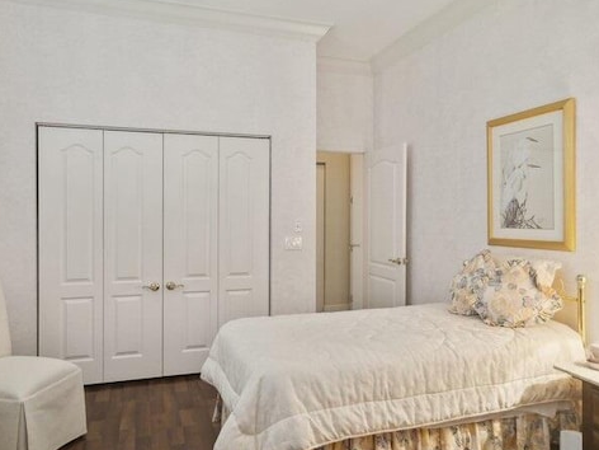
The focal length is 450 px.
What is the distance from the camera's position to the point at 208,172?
382 centimetres

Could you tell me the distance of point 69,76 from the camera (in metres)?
3.44

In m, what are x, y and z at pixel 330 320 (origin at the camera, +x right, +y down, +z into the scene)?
(0.19, 0.59, 2.78)

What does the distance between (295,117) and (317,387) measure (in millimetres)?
2677

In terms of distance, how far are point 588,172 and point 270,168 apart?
2367 millimetres

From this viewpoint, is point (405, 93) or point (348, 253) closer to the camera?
point (405, 93)

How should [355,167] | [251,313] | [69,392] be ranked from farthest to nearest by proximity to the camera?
[355,167]
[251,313]
[69,392]

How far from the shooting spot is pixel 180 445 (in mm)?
2618

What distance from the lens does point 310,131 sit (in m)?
4.13

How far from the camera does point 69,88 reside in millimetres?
3436

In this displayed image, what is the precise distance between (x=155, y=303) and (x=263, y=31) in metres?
2.50

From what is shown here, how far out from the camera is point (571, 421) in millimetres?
2480

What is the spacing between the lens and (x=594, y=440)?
2086 millimetres

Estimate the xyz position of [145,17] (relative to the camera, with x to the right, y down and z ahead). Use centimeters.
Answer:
(-124, -167, 360)

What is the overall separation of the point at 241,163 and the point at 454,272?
2007 mm

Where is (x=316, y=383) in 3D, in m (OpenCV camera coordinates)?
(0.08, 0.70, 2.00)

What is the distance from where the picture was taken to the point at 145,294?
3.66m

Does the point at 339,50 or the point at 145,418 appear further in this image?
the point at 339,50

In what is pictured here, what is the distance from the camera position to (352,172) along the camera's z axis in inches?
226

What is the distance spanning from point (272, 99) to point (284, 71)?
28 cm

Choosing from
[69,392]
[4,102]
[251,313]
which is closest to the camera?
[69,392]

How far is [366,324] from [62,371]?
1.80 m

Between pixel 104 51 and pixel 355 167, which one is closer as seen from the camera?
pixel 104 51
